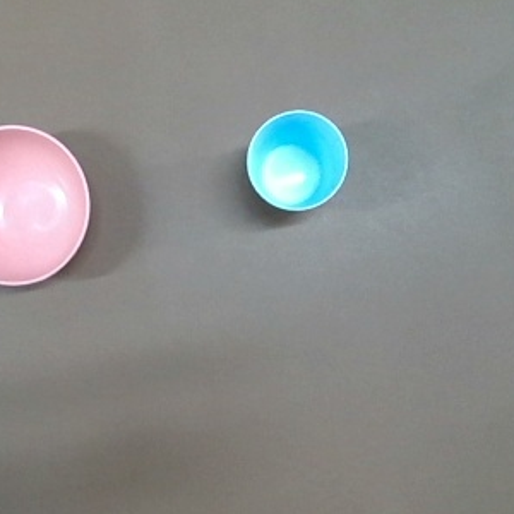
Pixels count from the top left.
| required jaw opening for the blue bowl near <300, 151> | 8.1 centimeters |
